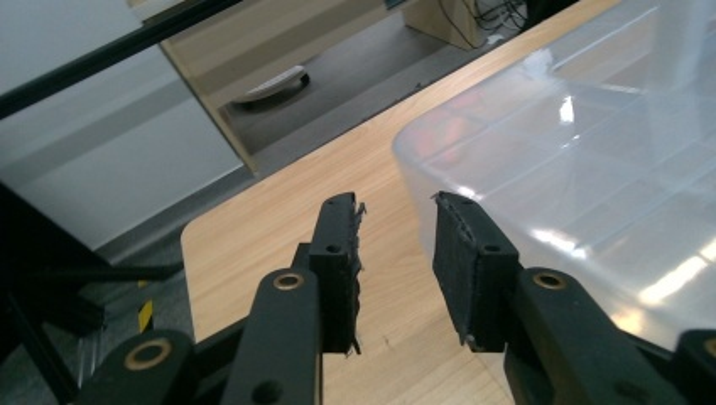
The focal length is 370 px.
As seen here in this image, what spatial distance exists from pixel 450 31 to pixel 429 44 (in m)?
0.123

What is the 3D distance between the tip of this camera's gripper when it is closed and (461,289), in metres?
0.036

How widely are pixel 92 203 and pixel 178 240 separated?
32.0 cm

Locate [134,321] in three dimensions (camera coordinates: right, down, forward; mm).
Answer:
(-754, 404, 1222)

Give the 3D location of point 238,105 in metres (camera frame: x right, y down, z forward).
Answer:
(-0.661, -0.530, 2.020)

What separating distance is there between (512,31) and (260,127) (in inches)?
50.14

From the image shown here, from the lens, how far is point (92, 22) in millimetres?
1053

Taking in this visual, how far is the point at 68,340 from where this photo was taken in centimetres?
124.7

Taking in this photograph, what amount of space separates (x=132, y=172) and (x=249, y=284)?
3.868 ft

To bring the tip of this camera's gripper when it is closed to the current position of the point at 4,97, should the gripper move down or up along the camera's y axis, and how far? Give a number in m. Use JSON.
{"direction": "up", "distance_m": 0.235}

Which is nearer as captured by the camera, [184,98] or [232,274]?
[232,274]

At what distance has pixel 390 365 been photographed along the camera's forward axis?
30.2 cm

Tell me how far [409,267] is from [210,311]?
0.221m

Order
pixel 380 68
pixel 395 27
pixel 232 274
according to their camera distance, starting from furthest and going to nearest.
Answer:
pixel 395 27, pixel 380 68, pixel 232 274

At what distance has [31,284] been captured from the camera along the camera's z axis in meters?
1.071

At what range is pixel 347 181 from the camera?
0.468m

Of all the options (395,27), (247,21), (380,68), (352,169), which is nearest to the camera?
(352,169)

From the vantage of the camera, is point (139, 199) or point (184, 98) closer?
point (184, 98)

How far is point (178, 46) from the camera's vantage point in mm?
1203

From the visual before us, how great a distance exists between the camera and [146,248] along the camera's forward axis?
146.5cm

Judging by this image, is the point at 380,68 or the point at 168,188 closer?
the point at 168,188

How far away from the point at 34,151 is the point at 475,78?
4.444ft

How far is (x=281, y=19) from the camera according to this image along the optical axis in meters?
1.298

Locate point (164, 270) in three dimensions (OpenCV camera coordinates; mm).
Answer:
(-683, 245, 1284)

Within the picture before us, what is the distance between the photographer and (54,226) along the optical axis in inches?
44.40

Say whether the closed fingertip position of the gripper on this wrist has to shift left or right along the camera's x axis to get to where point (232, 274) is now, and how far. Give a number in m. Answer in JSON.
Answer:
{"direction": "left", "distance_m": 0.155}

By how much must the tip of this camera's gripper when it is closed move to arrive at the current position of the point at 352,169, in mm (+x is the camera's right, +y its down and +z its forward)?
(-19, -44, 369)
